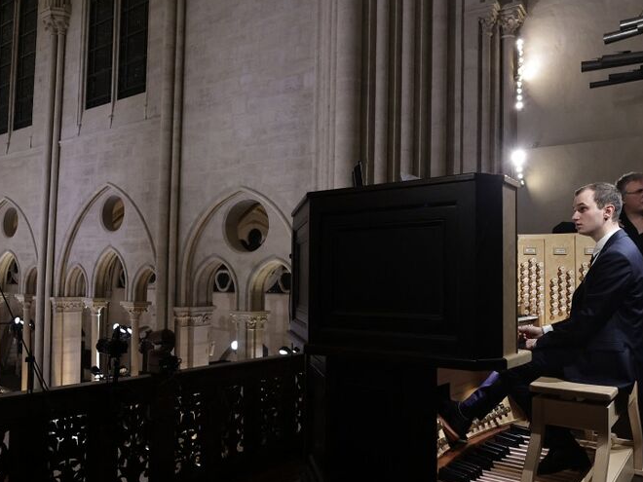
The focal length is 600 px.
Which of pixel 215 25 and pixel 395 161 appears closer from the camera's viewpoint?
pixel 395 161

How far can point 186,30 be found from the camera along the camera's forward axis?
30.8 feet

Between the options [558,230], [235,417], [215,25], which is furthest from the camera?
[215,25]

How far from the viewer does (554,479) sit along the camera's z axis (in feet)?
9.61

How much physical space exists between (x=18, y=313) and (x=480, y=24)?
1249 cm

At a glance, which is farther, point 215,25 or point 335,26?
point 215,25

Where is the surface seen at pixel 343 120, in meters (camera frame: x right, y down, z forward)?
(0.23, -1.37, 6.82)

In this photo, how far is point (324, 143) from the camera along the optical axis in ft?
23.5

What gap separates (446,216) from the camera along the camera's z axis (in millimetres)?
1799

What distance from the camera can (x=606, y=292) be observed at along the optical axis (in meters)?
2.81

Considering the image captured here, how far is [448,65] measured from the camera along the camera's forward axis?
6.92 meters

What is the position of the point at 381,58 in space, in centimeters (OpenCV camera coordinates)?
(66, -206, 685)

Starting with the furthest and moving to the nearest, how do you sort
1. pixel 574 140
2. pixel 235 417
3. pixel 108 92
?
pixel 108 92 → pixel 574 140 → pixel 235 417

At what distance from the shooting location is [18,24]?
12797 millimetres

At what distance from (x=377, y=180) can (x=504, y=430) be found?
3460 mm

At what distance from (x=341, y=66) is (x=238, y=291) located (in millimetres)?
3555

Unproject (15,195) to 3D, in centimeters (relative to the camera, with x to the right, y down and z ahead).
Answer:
(-644, -96, 1204)

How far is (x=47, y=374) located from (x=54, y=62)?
20.1ft

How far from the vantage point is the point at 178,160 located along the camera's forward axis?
366 inches

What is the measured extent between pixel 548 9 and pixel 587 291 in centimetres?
596

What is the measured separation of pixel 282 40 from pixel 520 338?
6.25 m

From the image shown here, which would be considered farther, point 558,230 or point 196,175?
point 196,175

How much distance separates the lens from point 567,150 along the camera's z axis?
7544mm
